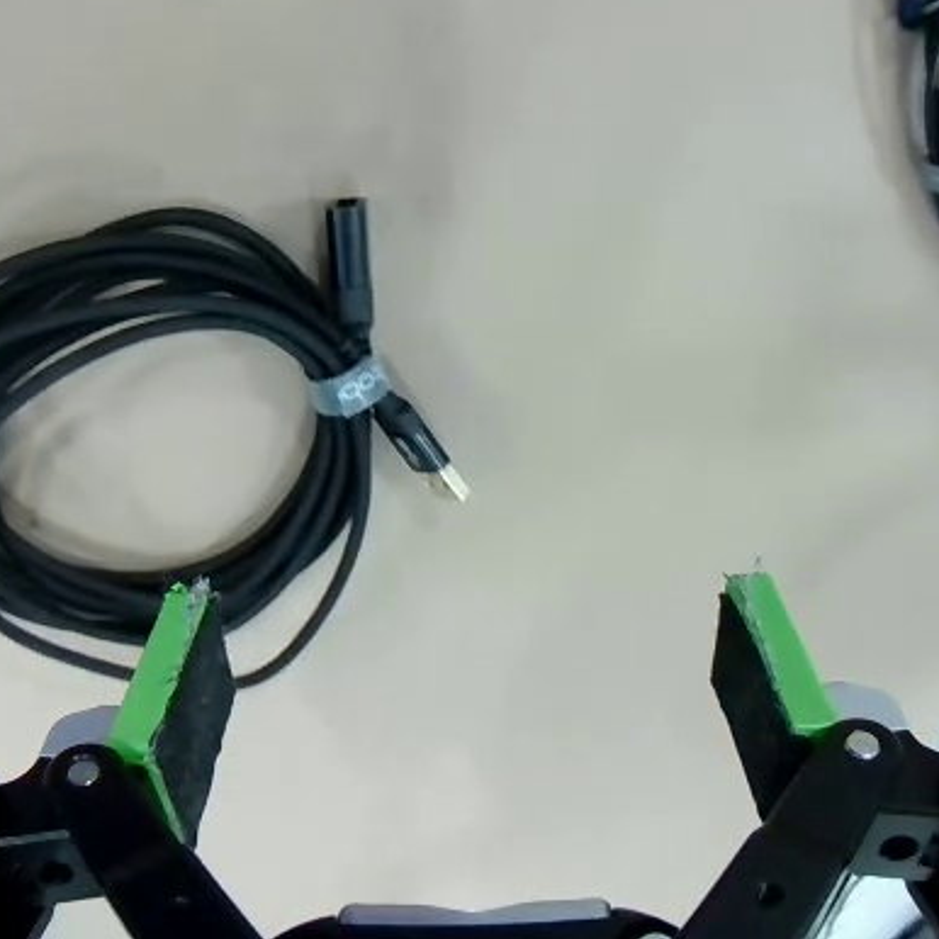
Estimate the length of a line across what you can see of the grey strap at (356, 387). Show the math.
Real size ≈ 2.0 cm
Edges: (314, 408), (384, 375)
Size in the image = √((384 - 314)² + (408 - 375)²) = 77 px
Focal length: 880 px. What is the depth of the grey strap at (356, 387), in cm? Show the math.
Depth = focal length × real size / size in the image = 880 × 2.0 / 77 = 22.9 cm
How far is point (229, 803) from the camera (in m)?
0.26
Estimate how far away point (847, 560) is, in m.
0.33
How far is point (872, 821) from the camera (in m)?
0.08
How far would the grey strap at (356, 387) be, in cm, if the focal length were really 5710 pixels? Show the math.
Depth = focal length × real size / size in the image = 5710 × 2.0 / 77 = 148.3 cm
